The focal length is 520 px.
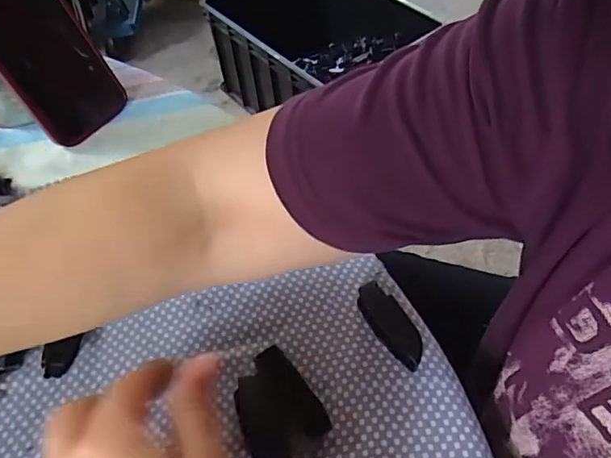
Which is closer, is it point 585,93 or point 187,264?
point 585,93

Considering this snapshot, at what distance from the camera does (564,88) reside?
184 mm

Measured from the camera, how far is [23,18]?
389mm

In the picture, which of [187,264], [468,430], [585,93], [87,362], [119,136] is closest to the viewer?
[585,93]

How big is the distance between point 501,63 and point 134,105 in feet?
1.132

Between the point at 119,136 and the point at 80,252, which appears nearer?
the point at 80,252

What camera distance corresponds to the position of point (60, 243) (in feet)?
0.735

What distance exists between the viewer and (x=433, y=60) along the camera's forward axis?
209mm

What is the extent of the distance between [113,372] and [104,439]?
12.6 cm

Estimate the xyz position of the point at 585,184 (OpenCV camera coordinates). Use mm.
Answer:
(110, -18, 205)

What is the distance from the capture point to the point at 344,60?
1.495 meters

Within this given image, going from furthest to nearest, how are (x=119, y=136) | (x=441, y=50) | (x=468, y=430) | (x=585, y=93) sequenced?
1. (x=119, y=136)
2. (x=468, y=430)
3. (x=441, y=50)
4. (x=585, y=93)

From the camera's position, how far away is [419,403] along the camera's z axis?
285mm

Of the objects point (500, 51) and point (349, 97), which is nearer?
point (500, 51)

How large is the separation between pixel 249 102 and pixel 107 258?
1.579m

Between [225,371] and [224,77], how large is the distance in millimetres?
1618

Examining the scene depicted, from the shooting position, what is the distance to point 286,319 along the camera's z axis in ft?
1.049

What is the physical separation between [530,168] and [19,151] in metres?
0.398

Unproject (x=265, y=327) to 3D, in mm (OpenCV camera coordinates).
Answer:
(-24, 60, 317)

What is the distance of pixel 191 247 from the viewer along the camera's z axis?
243 mm

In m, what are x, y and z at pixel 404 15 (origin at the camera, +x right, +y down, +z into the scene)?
(0.286, -0.617, 1.483)

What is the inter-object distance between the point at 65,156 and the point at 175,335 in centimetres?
19.7

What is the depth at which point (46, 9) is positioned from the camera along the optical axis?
1.317 ft
